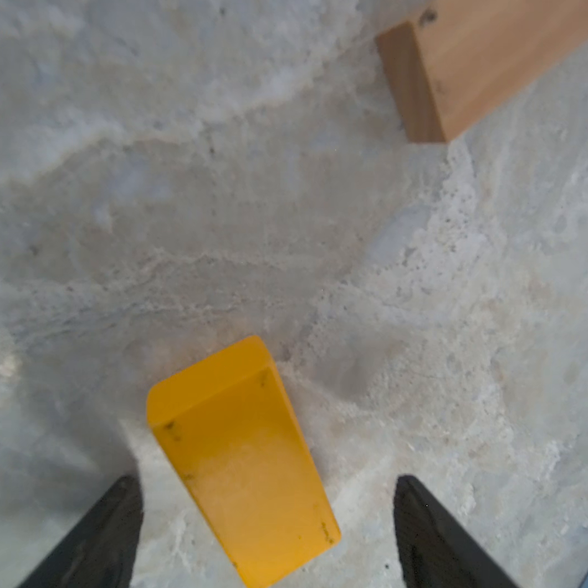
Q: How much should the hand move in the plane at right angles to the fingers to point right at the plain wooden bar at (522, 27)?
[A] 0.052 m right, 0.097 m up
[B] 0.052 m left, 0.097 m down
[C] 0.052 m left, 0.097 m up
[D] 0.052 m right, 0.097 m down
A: A
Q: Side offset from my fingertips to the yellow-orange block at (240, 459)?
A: 0.007 m left
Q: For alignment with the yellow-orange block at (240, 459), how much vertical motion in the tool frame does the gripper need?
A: 0.016 m up
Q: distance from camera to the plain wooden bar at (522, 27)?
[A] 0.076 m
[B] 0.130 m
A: A
